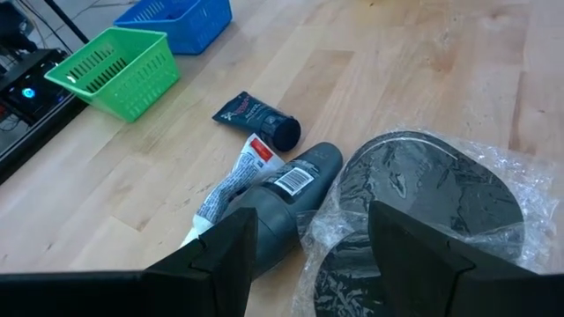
Question: Starting at the pale sachet in the picture, would you move down or up to reach the dark flat tube?
Answer: Up.

Question: Moving left or right — which one takes the gripper away from the pale sachet?
Answer: Right.

Question: In this photo, is the gripper on the left or the right side of the dark flat tube?
Answer: Right.

Question: what move in the camera's directions, left/right, up/down and forward/back, gets the dark flat tube located at column 256, row 119 to where the dark grey oblong bottle located at column 286, row 198 is?
Answer: Right: 2.5 cm, down: 5.9 cm, back: 6.4 cm.

Question: Will moving the gripper forward by 20 cm undershoot the pale sachet at the fingertips? (Y/N)
Answer: N.

